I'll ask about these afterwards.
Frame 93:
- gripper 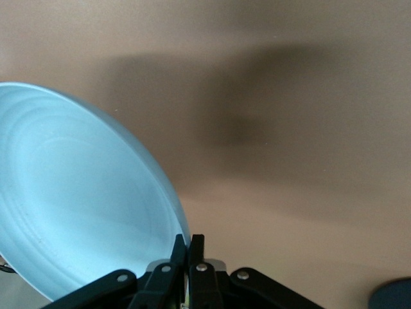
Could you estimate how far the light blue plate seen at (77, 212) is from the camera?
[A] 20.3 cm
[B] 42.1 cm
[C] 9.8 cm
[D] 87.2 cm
[A]
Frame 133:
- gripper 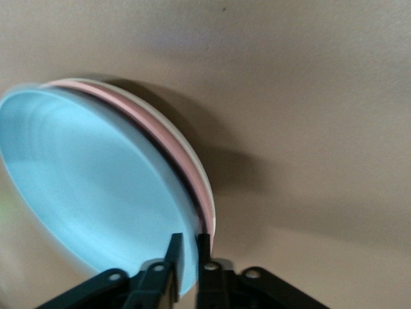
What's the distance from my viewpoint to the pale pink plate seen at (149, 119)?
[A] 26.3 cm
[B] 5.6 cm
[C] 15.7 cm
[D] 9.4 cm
[C]
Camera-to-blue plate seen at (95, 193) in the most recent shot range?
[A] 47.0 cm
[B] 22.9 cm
[B]
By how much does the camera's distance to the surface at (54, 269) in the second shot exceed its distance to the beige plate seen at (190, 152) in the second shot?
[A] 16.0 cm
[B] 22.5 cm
[B]
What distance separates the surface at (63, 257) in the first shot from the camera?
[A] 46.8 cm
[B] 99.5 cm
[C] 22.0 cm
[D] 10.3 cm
[C]
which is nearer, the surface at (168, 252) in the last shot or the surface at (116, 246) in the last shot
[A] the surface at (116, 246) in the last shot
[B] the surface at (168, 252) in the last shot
[B]
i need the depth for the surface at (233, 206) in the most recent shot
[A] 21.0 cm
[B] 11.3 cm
[A]
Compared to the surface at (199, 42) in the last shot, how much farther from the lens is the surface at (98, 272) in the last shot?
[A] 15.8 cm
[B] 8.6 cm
[B]
